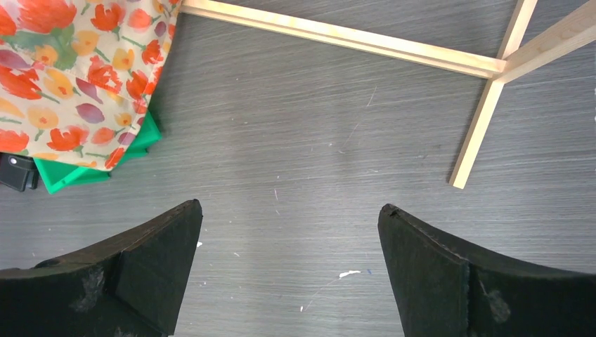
Is it the case that the spot at (578, 192) is closer to the camera than the spot at (210, 219)? Answer yes or no.
=> Yes
Is it the case that the spot at (164, 162) is closer to the camera than the spot at (39, 123)? Answer yes or no.
=> No
Is it the case that the spot at (55, 224) is closer to the camera than the spot at (352, 88)? Answer yes or no.
=> No
